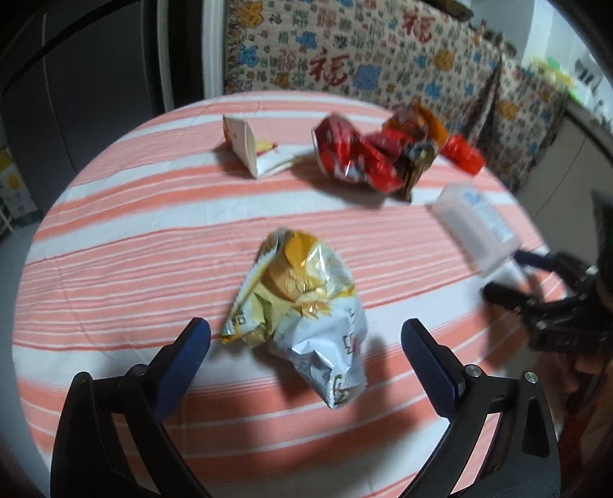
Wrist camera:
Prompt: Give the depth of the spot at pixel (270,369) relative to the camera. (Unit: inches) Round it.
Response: I'd say 4 inches.

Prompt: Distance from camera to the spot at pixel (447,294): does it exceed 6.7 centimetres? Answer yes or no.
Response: yes

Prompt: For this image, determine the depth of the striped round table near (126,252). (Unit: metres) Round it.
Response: Looks like 0.13 metres.

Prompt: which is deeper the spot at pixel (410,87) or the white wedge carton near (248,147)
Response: The farther one is the spot at pixel (410,87).

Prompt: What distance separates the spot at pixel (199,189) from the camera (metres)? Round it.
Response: Close to 0.18 metres.

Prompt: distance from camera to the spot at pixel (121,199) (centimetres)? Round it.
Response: Maybe 16 centimetres.

